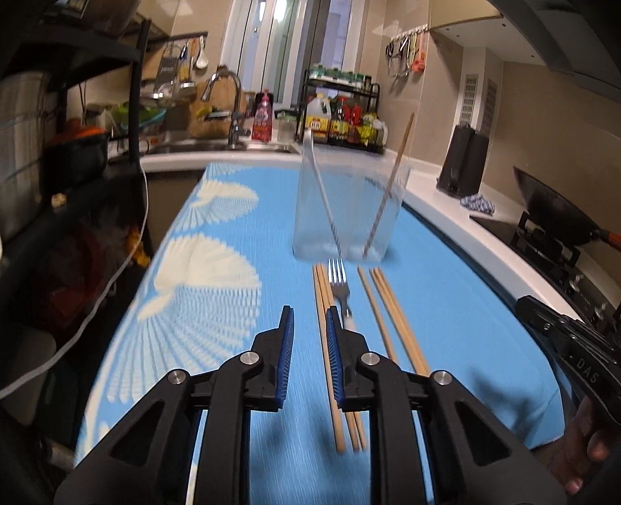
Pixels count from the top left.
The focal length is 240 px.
**Okay, the spot at column 305, row 190 versus the spot at column 268, row 85: which one's closer to the camera?**
Pretty sure it's the spot at column 305, row 190.

**How far from the camera would you say the spot at column 268, row 151 is (centimeters)?**
102.5 centimeters or so.

**Along the optical axis, what's the offset from the spot at column 193, row 428 to the spot at column 493, row 198 (centimeters)?**
It's 74.4 centimeters deeper.

**The spot at column 302, row 62 is less than 80 centimeters from camera, true?**
no

